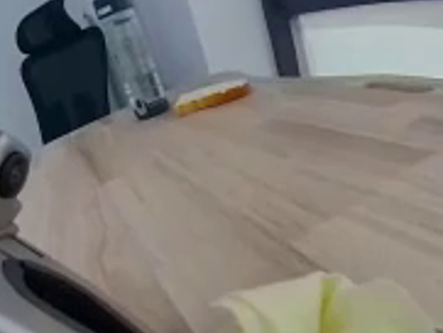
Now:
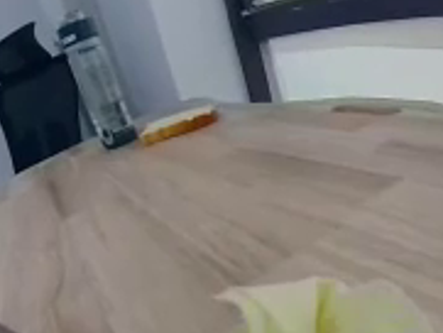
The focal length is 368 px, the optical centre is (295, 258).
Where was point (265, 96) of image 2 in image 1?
[294, 71]
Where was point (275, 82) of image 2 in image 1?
[304, 57]
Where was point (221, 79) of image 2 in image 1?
[251, 53]
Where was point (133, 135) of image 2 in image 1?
[166, 106]
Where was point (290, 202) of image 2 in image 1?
[326, 170]
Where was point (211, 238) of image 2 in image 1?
[251, 202]
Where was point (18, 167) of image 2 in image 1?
[47, 137]
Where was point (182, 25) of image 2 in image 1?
out of view
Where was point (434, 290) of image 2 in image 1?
out of view
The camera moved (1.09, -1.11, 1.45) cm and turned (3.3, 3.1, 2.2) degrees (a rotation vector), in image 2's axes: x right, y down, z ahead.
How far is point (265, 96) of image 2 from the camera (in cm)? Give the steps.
Same point in image 1: (294, 71)
Lens distortion: too large to triangulate
Estimated depth ≈ 123.4 cm
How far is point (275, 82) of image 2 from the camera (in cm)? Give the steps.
Same point in image 1: (304, 57)
Lens distortion: too large to triangulate
Estimated depth ≈ 120.6 cm
